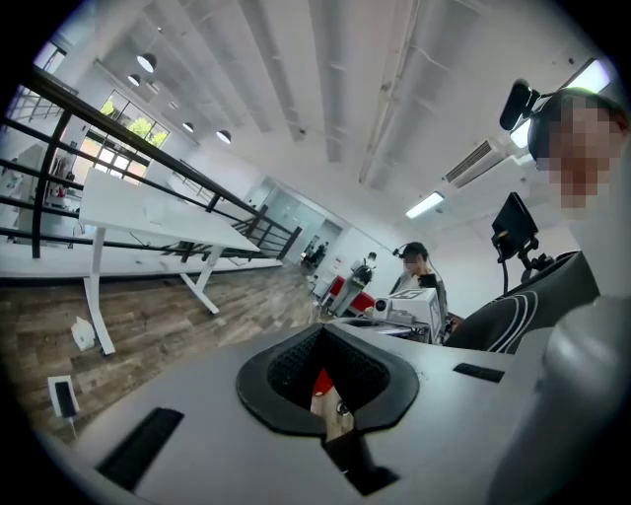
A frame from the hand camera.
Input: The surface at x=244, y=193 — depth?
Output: 5.11 m
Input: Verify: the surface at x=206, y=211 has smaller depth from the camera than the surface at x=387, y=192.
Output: yes
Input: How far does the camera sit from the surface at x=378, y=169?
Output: 3.61 m
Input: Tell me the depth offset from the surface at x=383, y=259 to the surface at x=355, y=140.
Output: -1.03 m
